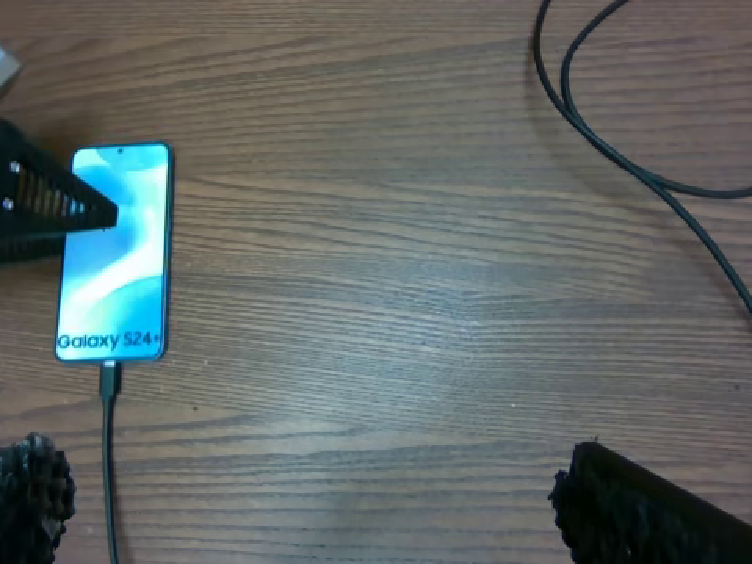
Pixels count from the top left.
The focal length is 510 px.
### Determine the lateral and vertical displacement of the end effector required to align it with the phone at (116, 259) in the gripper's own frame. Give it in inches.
left 5.7 inches and down 2.5 inches

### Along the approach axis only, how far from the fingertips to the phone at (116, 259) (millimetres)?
255 millimetres

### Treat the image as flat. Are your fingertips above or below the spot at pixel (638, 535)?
above

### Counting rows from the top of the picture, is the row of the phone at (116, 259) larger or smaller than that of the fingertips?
smaller

